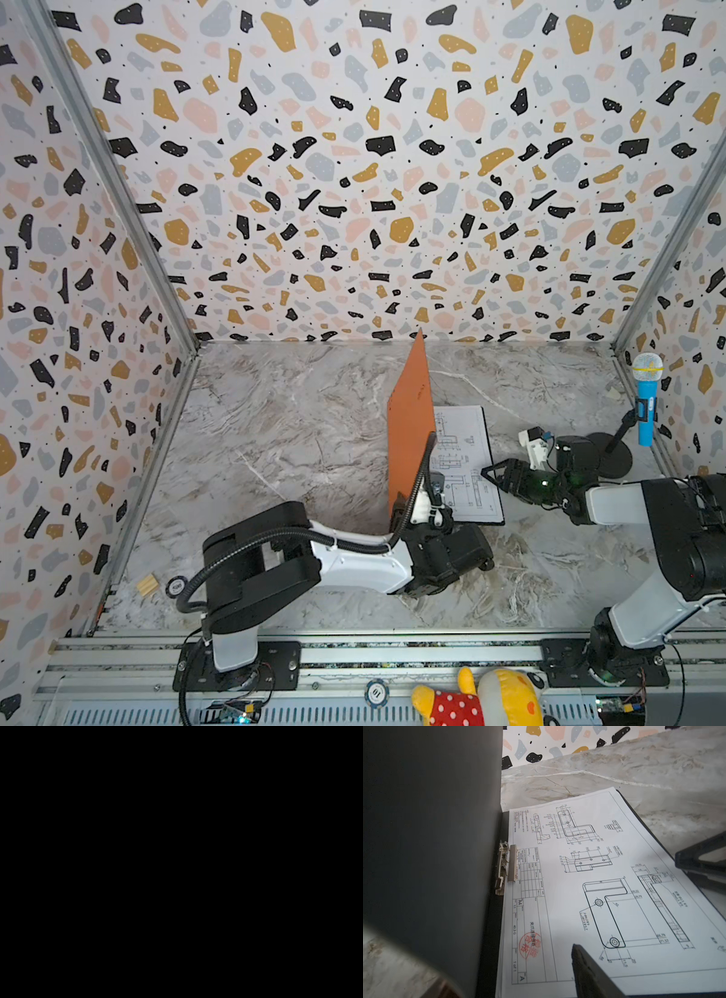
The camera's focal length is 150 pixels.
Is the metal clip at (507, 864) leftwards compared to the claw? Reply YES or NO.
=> YES
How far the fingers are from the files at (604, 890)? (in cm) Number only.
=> 13.8
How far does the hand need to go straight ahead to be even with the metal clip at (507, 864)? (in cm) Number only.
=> 15.3
